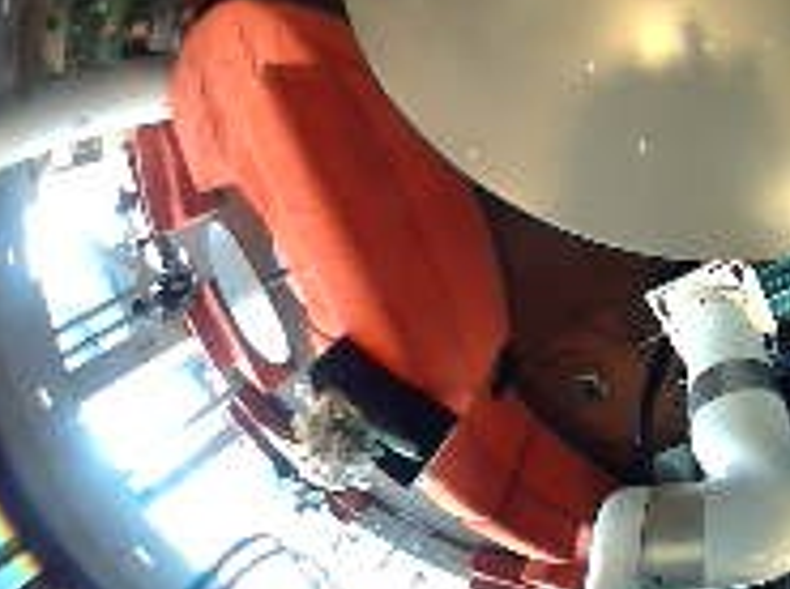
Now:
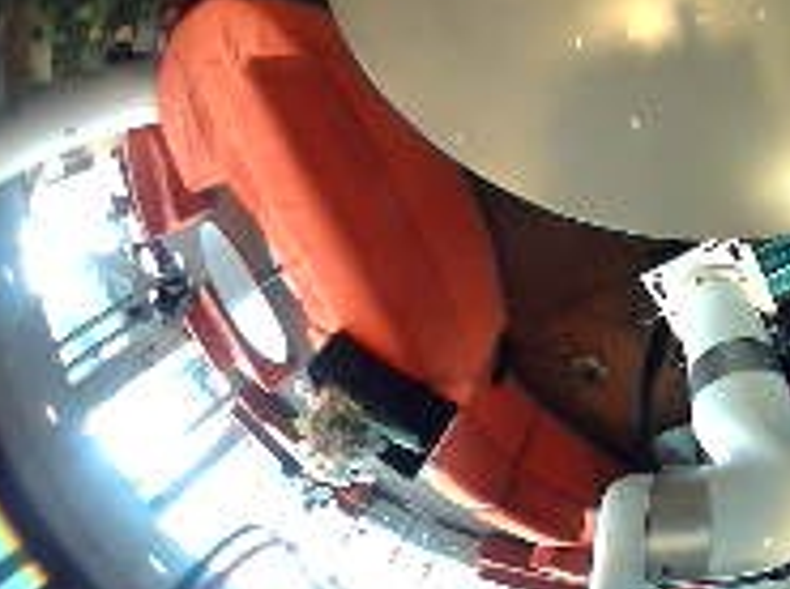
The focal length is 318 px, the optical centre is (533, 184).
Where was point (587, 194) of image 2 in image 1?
[593, 214]
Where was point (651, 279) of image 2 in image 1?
[655, 297]
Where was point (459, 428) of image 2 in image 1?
[457, 439]
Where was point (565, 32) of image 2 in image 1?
[578, 58]
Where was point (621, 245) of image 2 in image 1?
[626, 264]
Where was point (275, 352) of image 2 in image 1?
[276, 353]
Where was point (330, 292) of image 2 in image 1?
[335, 298]
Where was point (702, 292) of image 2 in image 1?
[704, 312]
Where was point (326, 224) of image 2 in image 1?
[335, 231]
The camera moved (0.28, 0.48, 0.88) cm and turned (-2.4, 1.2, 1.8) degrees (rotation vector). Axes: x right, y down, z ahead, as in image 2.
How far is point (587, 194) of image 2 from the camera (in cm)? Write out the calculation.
Same point in image 1: (593, 214)
Lens distortion: small
With the camera's turn undone = (593, 214) rotated by (2.4, -1.2, -1.8) degrees = (587, 199)
Disparity in y = 199 - 194 = 5 px, too small to triangulate
Depth by eye ≈ 30.9 cm
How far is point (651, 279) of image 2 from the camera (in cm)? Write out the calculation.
Same point in image 1: (655, 297)
Lens distortion: too large to triangulate
Depth by eye ≈ 37.6 cm
